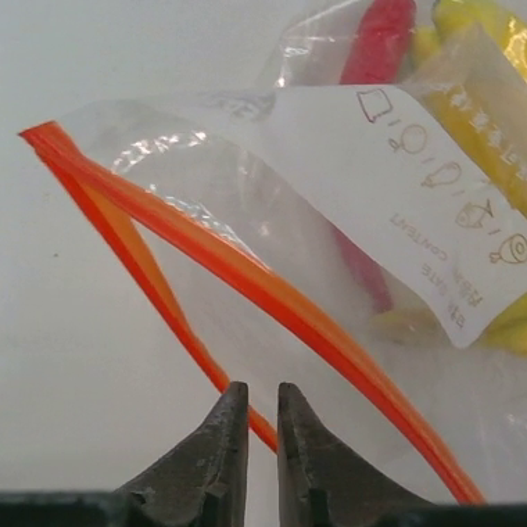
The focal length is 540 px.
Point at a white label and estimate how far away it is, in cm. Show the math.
Pixel: (361, 151)
Endpoints: (328, 218), (419, 104)
Size in pixels = sqrt((419 - 328)**2 + (218 - 104)**2) = 146 px
Real size ~ 4.6 cm
Depth = focal length * real size / size in pixels = 540 * 4.6 / 146 = 17.0 cm
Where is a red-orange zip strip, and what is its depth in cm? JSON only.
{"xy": [111, 201], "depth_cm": 15.3}
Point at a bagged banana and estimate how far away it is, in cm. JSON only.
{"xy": [416, 229], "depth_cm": 18.3}
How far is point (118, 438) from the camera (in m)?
0.24
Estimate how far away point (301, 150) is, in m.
0.17
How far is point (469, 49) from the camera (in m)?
0.20
